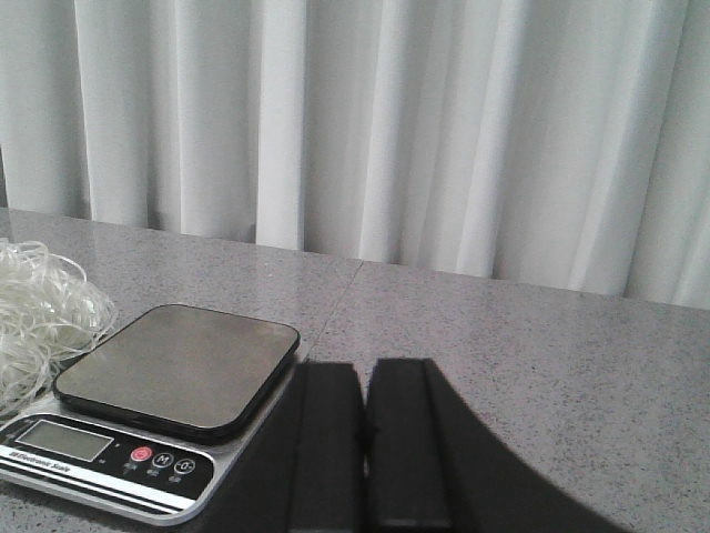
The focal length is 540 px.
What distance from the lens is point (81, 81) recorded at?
0.725m

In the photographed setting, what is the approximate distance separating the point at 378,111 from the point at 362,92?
0.048 m

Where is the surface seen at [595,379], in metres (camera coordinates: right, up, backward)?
(0.218, -0.112, -0.493)

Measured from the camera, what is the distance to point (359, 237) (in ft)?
2.436

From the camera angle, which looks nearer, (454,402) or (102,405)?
(454,402)

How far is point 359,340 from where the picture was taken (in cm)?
52.7

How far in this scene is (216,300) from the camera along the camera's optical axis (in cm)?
58.5

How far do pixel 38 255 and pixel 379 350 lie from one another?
30.4 centimetres

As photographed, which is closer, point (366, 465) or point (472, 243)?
point (366, 465)

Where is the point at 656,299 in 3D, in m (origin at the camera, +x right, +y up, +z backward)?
(0.381, -0.057, -0.690)

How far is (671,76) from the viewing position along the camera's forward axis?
0.611 metres

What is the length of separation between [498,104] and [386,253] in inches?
9.15

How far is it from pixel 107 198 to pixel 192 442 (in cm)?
54.3

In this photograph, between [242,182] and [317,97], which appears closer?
[317,97]

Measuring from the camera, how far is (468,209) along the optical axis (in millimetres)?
687

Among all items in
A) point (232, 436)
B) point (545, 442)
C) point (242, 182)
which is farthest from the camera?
point (242, 182)

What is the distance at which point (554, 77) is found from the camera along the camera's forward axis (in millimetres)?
643

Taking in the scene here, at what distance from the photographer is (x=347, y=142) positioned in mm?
718

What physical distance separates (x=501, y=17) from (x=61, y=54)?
59.1 cm

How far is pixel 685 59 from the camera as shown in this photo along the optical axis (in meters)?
0.602

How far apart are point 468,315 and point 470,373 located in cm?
11.7

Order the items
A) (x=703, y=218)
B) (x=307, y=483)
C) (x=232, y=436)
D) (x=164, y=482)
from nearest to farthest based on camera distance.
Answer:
(x=307, y=483)
(x=164, y=482)
(x=232, y=436)
(x=703, y=218)

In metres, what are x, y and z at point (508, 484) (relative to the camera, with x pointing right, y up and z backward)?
(0.020, -0.029, -0.069)
